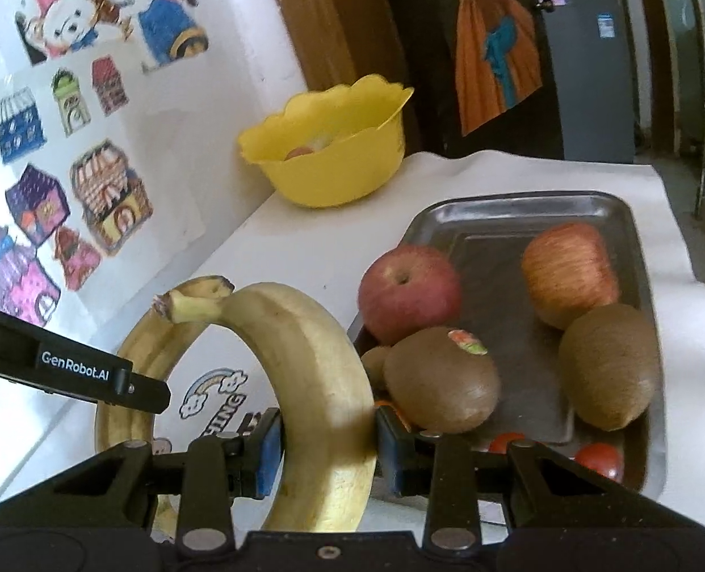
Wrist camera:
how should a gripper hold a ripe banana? gently around the middle, without squeezing hard
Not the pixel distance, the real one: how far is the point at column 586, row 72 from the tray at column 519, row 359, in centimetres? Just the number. 172.9
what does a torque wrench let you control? how tightly a bolt is turned
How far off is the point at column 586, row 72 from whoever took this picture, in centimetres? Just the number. 140.5
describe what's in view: A black gripper holds a banana over a white table with a metal tray of fruit, a yellow scalloped bowl behind it and colourful drawings on the wall to the left.
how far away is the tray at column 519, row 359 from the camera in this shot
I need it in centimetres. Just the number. 24.4
